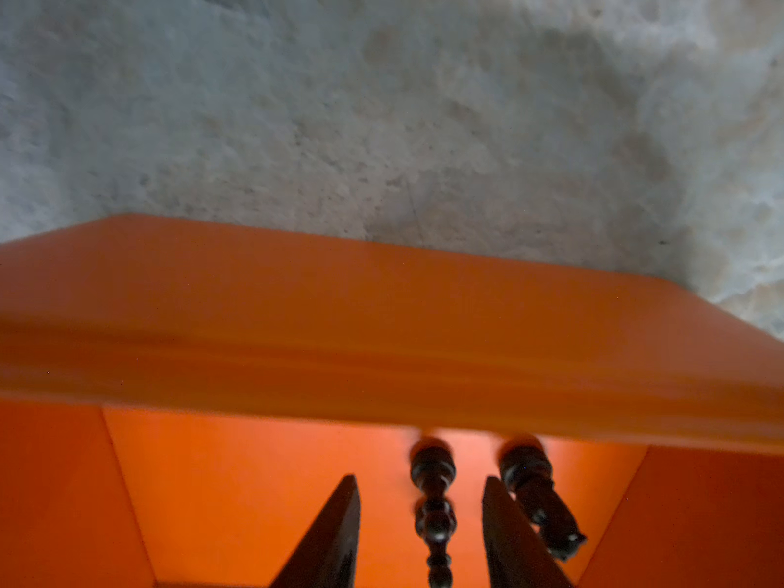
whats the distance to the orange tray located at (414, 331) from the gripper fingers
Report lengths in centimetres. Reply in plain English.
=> Measured from the fingertips, the orange tray located at (414, 331) is 6.5 cm away.
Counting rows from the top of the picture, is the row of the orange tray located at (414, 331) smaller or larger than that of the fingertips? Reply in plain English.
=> The row number is smaller for the orange tray located at (414, 331).
